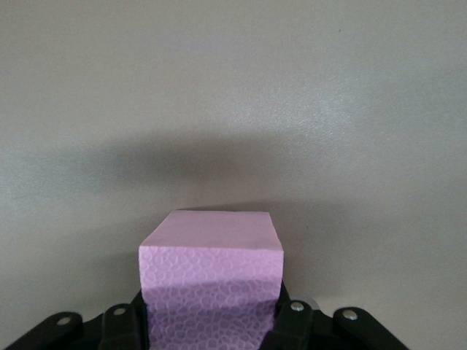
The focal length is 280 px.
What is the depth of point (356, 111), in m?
0.158
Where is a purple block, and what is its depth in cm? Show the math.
Position in the image: (211, 264)
Endpoints: (141, 280), (281, 280)
Size in the image = 281 - 141 = 140 px
Actual size: about 5.9 cm
Distance = focal length * actual size / size in the image = 280 * 5.9 / 140 = 11.8 cm
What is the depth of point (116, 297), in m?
0.180
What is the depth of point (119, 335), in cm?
9.1
